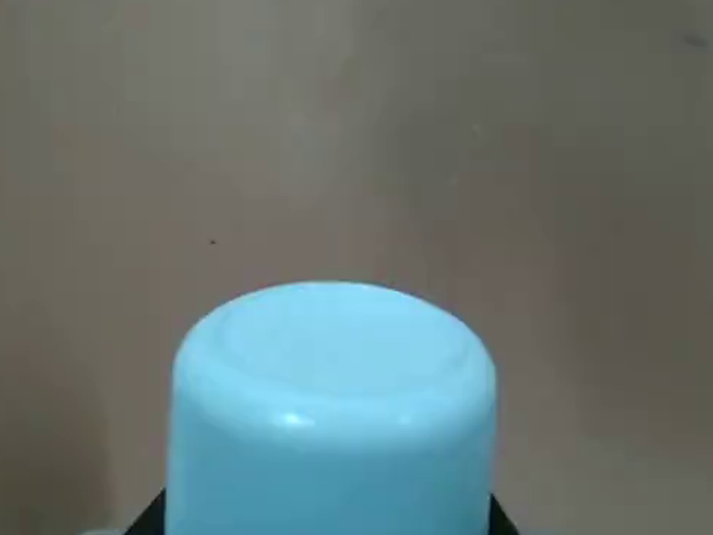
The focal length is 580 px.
How far is the spot at (542, 363) to the spot at (663, 92), in cm? No need to be exact.
The spot at (542, 363) and the spot at (663, 92) are 22 cm apart.
I'm wondering how far the spot at (77, 476) is from the spot at (290, 223). (Unit: cm) No need to be exact.
In the real scene, the spot at (290, 223) and the spot at (77, 476) are separated by 26 cm, point to point.
Give an estimate of the distance between the spot at (584, 507) and the spot at (403, 14). (Unit: cm) No need to be exact.
The segment joining the spot at (584, 507) and the spot at (403, 14) has a length of 40 cm.
65 cm: is the spot at (553, 526) farther than that from the camera? Yes or no?
no
Estimate how far from the lens the spot at (290, 223) is. (Unit: cm) No need to be exact.
Measured from the camera, the spot at (290, 223) is 45 cm away.
Tell me how far into the scene the spot at (77, 476) sits, measured from the camera. (Unit: cm) No need to be exact.
As far as I can tell, the spot at (77, 476) is 45 cm from the camera.
Camera-to-spot at (403, 14) range, in cm? No need to be exact.
The z-distance from the camera to the spot at (403, 14) is 46 cm.
How much distance separates the camera from the spot at (542, 363), in cm? No need to be exact.
Relative to the camera, the spot at (542, 363) sits at a depth of 42 cm.
